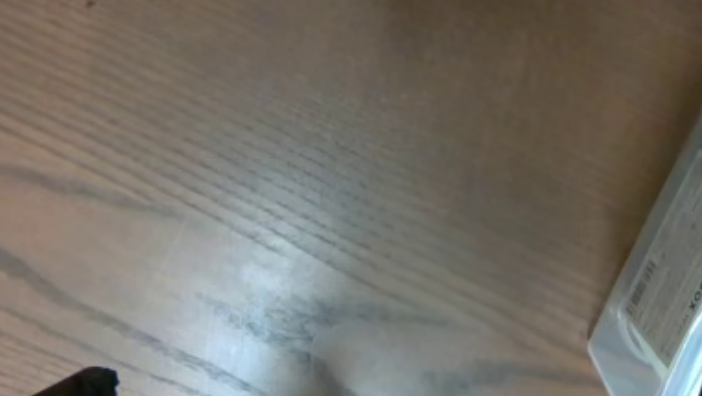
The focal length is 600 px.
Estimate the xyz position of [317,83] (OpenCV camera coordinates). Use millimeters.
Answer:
(-15, -52, 277)

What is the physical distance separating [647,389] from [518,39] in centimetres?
15.7

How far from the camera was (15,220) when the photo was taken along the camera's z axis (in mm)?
301

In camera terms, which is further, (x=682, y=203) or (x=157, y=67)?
(x=157, y=67)

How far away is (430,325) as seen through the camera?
0.988 feet

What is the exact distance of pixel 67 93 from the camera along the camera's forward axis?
285 millimetres

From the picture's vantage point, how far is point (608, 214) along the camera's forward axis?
28.3cm

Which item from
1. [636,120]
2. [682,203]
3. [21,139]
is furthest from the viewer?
[21,139]

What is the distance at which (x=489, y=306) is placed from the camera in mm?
297

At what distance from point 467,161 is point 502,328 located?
0.088 m

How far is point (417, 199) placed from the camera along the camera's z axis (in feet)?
0.942

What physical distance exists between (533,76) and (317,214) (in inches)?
4.74

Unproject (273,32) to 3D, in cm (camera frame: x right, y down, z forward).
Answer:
(-3.4, -7.5, 27.3)

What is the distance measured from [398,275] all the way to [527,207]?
71 millimetres

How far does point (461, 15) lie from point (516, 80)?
39mm

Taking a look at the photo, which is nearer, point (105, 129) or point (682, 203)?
point (682, 203)

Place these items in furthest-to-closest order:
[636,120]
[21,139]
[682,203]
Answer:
[21,139], [636,120], [682,203]

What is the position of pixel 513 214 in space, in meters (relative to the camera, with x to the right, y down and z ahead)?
(0.079, 0.008, 0.286)

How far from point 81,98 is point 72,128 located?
1.5cm

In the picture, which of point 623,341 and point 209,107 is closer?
point 623,341

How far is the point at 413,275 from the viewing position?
0.296 m

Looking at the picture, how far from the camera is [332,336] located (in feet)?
1.002

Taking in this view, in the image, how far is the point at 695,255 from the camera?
0.218 m
